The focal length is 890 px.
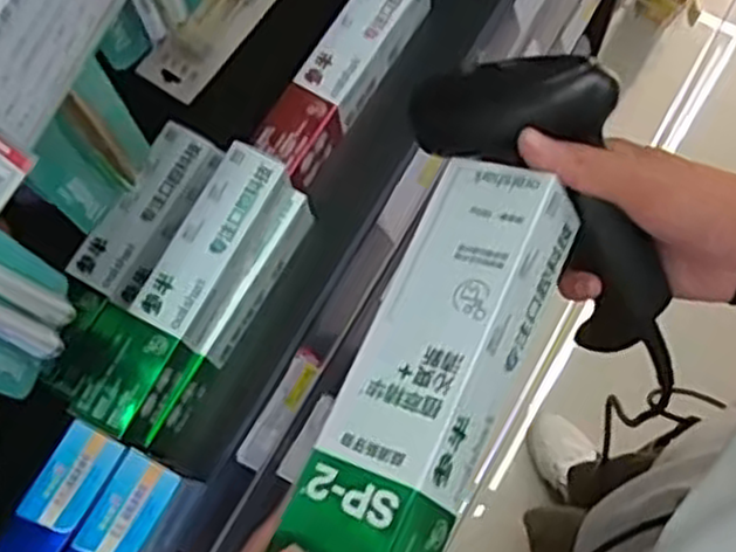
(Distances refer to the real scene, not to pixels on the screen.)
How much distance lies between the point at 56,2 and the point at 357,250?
486mm

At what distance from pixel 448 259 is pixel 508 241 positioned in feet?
0.090

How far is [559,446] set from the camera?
1381mm

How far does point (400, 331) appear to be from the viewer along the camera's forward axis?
15.02 inches

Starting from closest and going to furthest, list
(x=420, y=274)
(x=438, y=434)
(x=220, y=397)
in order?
(x=438, y=434)
(x=420, y=274)
(x=220, y=397)

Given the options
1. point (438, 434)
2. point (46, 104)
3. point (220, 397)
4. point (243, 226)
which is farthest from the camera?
point (220, 397)

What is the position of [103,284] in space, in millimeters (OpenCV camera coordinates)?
(-201, 7, 681)

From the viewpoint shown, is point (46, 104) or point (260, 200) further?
point (260, 200)

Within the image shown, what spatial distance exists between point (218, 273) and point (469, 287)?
295mm

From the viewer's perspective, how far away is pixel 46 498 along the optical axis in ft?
1.890

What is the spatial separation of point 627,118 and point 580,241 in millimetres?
1236

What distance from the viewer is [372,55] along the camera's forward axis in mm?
730

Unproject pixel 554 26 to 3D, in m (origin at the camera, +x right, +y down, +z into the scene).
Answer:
(0.241, -0.323, 1.151)

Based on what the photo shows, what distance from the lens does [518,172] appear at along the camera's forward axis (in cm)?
38.7

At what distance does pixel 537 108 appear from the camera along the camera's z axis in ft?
1.301

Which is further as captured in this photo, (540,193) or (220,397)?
(220,397)

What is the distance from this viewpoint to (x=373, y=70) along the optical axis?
2.493 feet

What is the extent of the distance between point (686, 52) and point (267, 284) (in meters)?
1.083

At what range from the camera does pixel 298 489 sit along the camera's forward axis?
0.366 m

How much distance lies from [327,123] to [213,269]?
0.172 m

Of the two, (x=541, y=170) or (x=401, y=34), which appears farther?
(x=401, y=34)

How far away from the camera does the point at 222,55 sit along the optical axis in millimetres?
794

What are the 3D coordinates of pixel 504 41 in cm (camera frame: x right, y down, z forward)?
(12.4, -21.3, 80.8)
